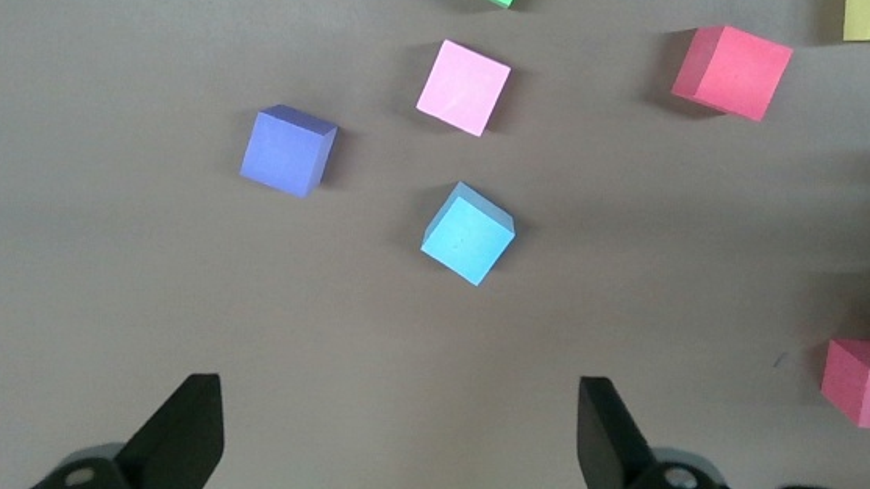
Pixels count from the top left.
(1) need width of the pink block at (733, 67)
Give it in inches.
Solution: approximately 3 inches
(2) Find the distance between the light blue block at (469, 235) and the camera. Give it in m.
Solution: approximately 0.53 meters
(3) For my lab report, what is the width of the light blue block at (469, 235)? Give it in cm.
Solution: approximately 6 centimeters
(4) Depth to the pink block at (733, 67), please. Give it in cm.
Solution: approximately 49 centimeters
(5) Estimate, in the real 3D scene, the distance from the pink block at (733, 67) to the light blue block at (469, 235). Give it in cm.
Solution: approximately 26 centimeters
